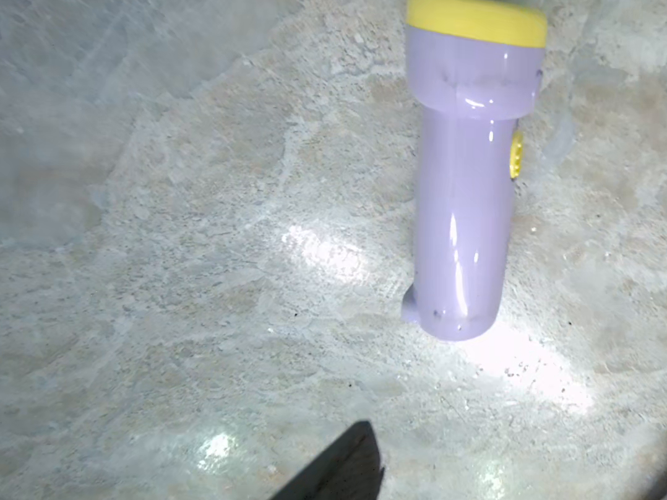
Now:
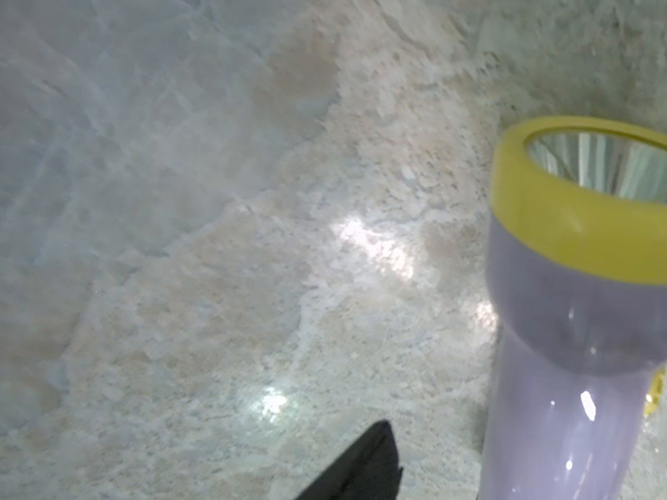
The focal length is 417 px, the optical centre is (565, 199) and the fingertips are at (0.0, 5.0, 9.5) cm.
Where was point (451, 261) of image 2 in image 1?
[390, 104]
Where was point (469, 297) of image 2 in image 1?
[404, 133]
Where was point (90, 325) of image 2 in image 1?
[130, 154]
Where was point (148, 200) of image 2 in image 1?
[181, 55]
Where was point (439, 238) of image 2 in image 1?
[381, 87]
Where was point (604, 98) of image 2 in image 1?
out of view
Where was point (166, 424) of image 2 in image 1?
[180, 241]
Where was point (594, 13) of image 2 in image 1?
out of view
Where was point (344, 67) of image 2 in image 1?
out of view
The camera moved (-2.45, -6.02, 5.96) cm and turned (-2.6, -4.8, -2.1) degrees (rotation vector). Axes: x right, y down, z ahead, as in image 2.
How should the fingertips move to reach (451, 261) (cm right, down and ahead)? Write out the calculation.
In image 1: (390, 104)
Lens distortion: small
Without the rotation = (390, 104) rotated by (2.6, 4.8, 2.1) degrees = (432, 81)
Shift in y = 81 − 261 = -180 px
Pixels from centre = 81 − 199 = -118 px
Depth = (focal length × move down − pixels from centre × move ahead) ÷ shift = (417 × (-6.02) − (-118) × 5.96) ÷ (-180) = (-2510.34 − (-703.28)) ÷ (-180) = -1807.06 ÷ (-180) = 10.0 cm
Right of the camera = (x − centre x) × depth ÷ focal length = (451 − 565) × 10.0 ÷ 417 = -2.7 cm
Down from the camera = (y − centre y) × depth ÷ focal length = (261 − 199) × 10.0 ÷ 417 = 1.5 cm
Offset = (right, down, depth) − fingertips = (-2.7, 1.5, 10.0) − (0.0, 5.0, 9.5) = (-2.7, -3.5, 0.5) cm
If I closed now, would that point be between the fingertips? no
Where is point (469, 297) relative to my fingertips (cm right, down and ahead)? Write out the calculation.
In image 1: (404, 133)
Lens distortion: small
Without the rotation = (404, 133) rotated by (2.6, 4.8, 2.1) degrees = (445, 110)
Shift in y = 110 − 297 = -187 px
Pixels from centre = 110 − 199 = -89 px
Depth = (focal length × move down − pixels from centre × move ahead) ÷ shift = (417 × (-6.02) − (-89) × 5.96) ÷ (-187) = (-2510.34 − (-530.44)) ÷ (-187) = -1979.9 ÷ (-187) = 10.6 cm
Right of the camera ≈ -2.4 cm
Down from the camera ≈ 2.3 cm
Offset = (right, down, depth) − fingertips = (-2.4, 2.3, 10.6) − (0.0, 5.0, 9.5) = (-2.4, -2.7, 1.1) cm
If I closed now, would that point be between the fingertips? no
